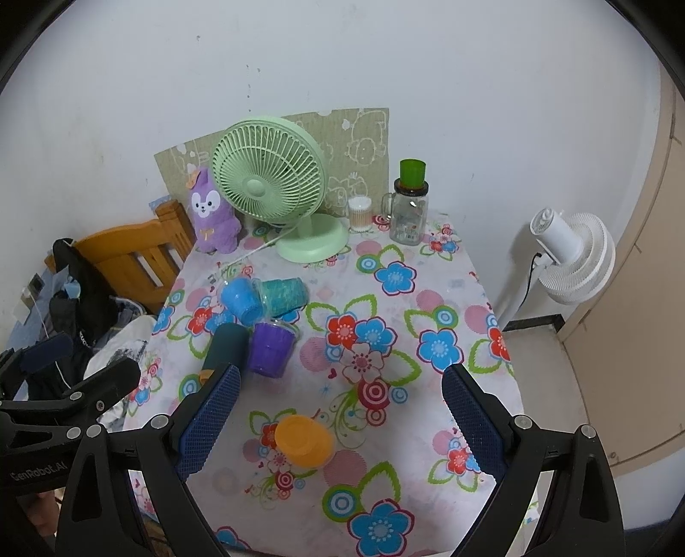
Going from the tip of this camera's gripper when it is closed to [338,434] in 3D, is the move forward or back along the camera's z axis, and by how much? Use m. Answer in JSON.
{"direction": "forward", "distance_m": 0.206}

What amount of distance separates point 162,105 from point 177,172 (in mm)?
197

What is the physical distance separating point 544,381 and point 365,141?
4.378 feet

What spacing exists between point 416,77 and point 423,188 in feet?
0.857

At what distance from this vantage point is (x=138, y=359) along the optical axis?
55.7 cm

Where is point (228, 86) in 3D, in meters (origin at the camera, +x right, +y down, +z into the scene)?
(-0.245, -0.451, 0.405)

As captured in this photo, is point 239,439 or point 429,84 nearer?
point 239,439

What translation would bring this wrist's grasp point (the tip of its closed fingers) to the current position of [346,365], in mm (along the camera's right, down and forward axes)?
(8, 77, 278)

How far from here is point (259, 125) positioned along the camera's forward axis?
0.318 meters

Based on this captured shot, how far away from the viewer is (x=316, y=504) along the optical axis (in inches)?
10.53

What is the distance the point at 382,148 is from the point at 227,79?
15.63 inches

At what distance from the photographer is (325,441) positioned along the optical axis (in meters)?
0.278

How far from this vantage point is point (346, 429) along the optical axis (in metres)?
0.338

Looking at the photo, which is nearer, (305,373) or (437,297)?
(305,373)

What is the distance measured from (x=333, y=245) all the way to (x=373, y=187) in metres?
0.191

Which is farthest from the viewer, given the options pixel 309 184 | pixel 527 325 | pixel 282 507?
pixel 527 325

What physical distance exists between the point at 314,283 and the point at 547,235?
0.598 meters

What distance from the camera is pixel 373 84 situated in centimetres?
42.5

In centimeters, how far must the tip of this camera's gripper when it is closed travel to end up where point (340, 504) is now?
27.9

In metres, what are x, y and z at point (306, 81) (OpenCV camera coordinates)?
(-0.071, -0.444, 0.417)

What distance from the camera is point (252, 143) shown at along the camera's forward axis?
33.6 cm

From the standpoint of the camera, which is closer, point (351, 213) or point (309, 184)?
point (309, 184)

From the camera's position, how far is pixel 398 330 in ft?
1.436

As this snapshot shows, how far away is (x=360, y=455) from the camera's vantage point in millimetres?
311

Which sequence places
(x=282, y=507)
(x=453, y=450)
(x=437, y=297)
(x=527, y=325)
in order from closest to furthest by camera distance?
(x=282, y=507)
(x=453, y=450)
(x=437, y=297)
(x=527, y=325)

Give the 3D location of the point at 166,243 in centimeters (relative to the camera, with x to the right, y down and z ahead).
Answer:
(-56.6, -16.2, 71.4)

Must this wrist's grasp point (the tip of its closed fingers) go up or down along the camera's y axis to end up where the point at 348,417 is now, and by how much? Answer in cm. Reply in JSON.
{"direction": "down", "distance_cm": 14.3}
